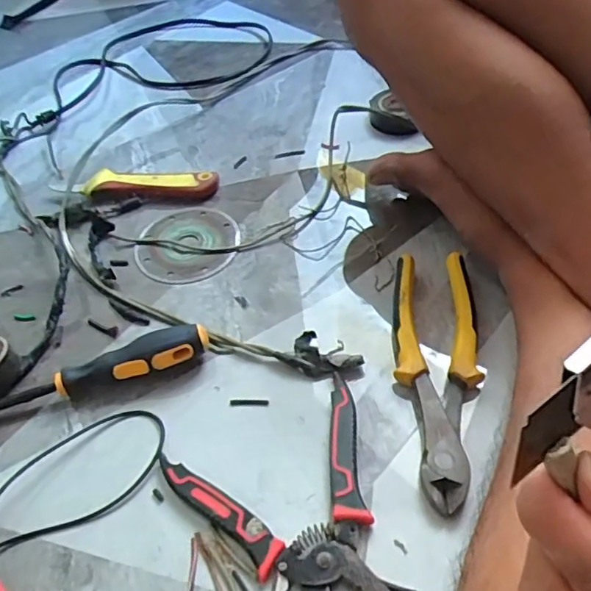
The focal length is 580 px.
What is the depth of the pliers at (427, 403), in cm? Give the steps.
Opposite edges: (409, 254), (454, 514)
Physical span across the view ≈ 18.4 cm
Span in pixels = √((454 − 409)² + (514 − 254)²) = 264 px
Distance from the camera = focal length × physical span / span in pixels = 580 × 18.4 / 264 = 40.4 cm
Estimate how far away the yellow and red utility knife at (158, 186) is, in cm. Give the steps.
Opposite edges: (84, 184), (218, 185)
Physical span across the view ≈ 13.0 cm
Span in pixels = √((218 − 84)² + (185 − 184)²) = 134 px
Distance from the camera = focal length × physical span / span in pixels = 580 × 13.0 / 134 = 56.3 cm
